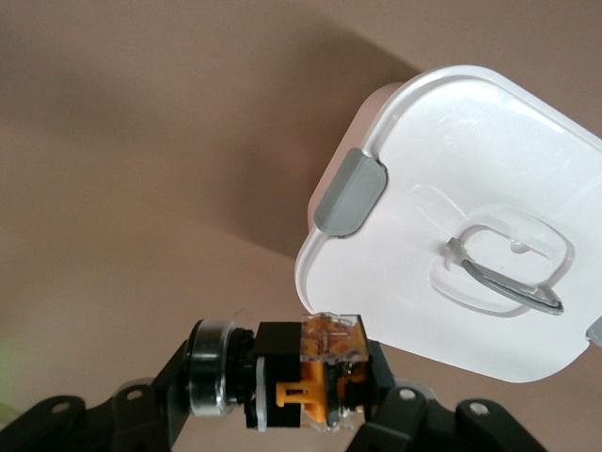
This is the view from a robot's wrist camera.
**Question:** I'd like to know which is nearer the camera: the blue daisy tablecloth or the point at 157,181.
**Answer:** Not in view

